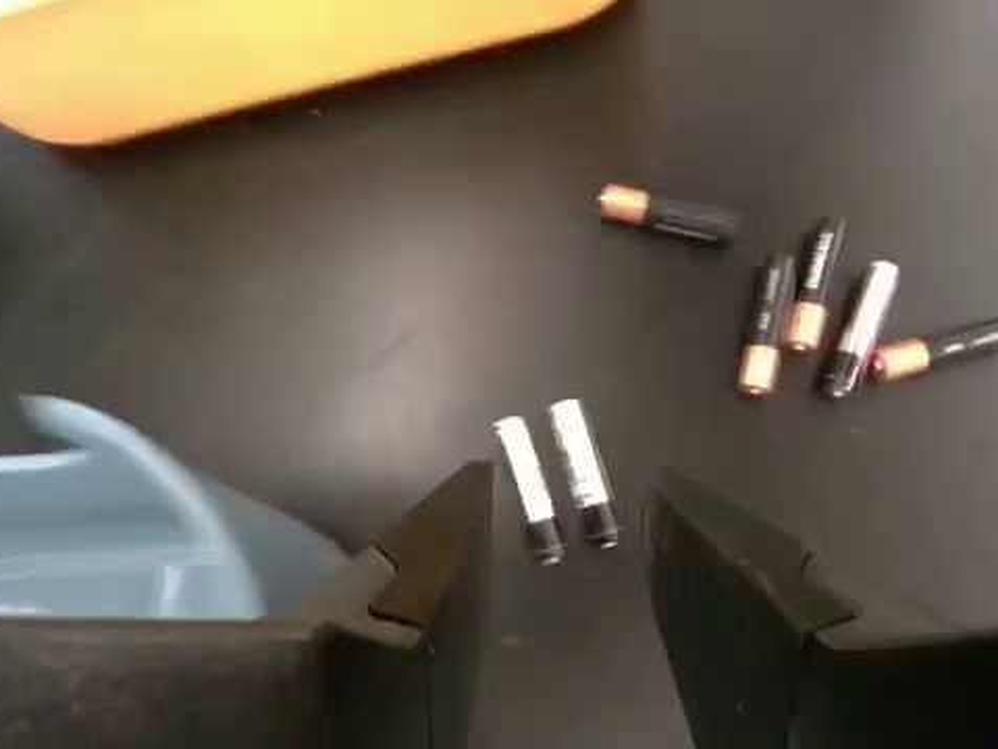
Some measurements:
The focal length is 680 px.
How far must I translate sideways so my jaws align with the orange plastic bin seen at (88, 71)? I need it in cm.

Left by 13.2 centimeters.

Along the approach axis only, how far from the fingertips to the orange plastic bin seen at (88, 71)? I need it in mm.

115 millimeters.

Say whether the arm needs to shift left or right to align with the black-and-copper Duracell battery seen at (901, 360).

Right.

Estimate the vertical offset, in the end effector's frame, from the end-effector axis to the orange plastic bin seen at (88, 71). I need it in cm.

Up by 7.4 centimeters.

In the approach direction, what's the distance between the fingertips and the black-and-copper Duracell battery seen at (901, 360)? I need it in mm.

94 millimeters.

